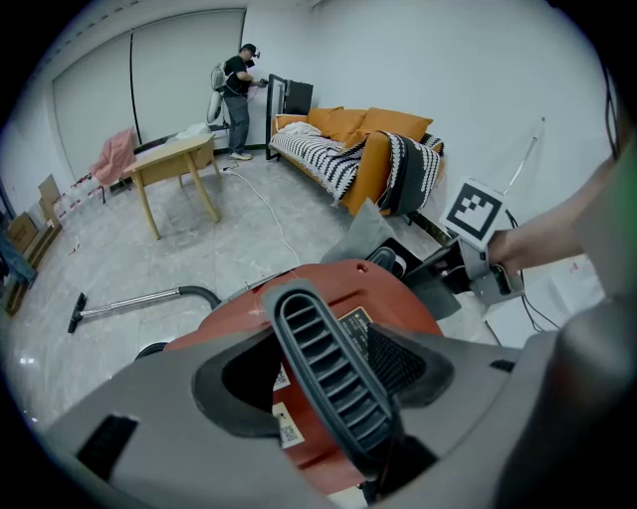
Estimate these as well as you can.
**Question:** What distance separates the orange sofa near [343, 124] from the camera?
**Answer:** Roughly 1052 millimetres.

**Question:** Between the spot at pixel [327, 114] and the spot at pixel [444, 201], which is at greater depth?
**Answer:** I think the spot at pixel [327, 114].

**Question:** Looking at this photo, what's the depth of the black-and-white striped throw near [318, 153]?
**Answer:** 820 millimetres.

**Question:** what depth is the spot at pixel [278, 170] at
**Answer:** 1507 millimetres or so.

